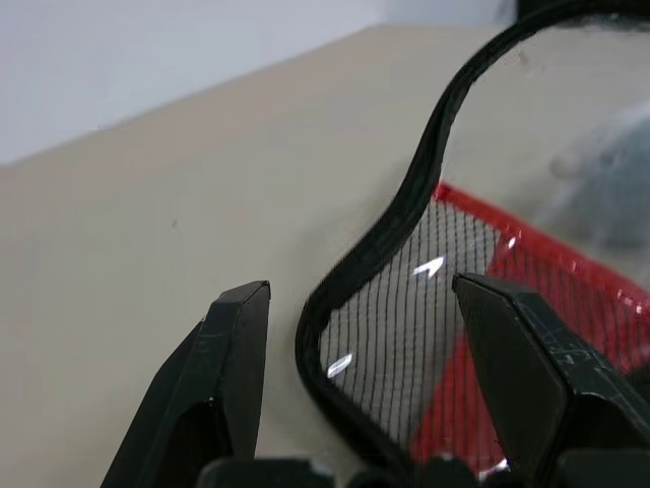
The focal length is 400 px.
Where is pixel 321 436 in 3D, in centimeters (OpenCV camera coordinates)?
(-0.1, 6.6, 13.8)

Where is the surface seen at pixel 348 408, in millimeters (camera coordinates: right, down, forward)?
(9, 58, 144)

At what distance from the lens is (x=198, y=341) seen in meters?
0.070

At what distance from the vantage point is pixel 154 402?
0.061 meters

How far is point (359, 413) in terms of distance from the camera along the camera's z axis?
143mm

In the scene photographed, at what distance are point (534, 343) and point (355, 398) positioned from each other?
0.304ft

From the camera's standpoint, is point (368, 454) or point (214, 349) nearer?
point (214, 349)

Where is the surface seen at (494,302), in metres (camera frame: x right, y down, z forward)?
(0.035, 0.012, 0.083)

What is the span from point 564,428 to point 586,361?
0.036 feet

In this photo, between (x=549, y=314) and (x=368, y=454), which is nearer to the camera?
(x=549, y=314)

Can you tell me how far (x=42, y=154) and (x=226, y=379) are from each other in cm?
43.4

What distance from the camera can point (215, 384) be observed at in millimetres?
62

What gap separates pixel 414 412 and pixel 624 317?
3.22 inches

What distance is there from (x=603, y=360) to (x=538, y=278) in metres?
0.100

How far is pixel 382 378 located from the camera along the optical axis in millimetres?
151

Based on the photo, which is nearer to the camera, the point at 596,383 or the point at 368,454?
the point at 596,383

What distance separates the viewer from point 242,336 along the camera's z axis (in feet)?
0.242

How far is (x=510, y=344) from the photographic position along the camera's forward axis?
7.4 centimetres

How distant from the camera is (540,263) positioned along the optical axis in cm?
15.8

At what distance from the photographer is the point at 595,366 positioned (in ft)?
0.205

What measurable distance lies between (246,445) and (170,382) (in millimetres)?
19
